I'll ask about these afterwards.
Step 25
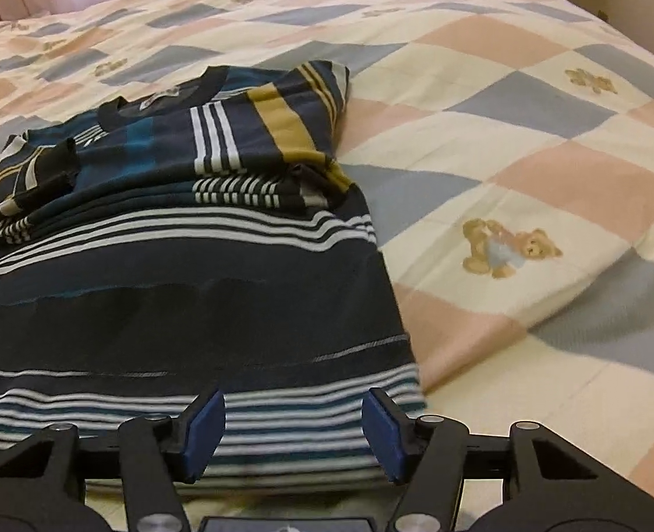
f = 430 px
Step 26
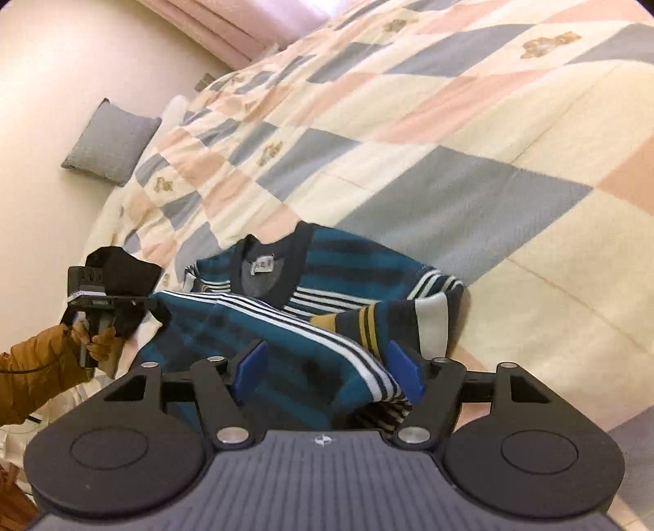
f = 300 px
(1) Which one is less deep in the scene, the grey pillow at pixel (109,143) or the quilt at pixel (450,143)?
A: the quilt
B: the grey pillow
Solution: A
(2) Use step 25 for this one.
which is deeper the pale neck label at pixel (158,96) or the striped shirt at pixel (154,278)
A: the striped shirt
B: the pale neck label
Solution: B
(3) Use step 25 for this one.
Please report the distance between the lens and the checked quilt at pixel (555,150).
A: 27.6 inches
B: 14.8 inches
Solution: B
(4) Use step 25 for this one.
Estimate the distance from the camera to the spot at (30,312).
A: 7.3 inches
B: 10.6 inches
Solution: B
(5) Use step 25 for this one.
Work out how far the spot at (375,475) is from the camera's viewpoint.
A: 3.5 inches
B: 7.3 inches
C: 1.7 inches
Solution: B
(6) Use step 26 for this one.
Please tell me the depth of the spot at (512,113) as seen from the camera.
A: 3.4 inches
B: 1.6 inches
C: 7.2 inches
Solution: C
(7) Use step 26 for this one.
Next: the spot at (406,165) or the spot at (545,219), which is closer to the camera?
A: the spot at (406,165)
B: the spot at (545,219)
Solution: B
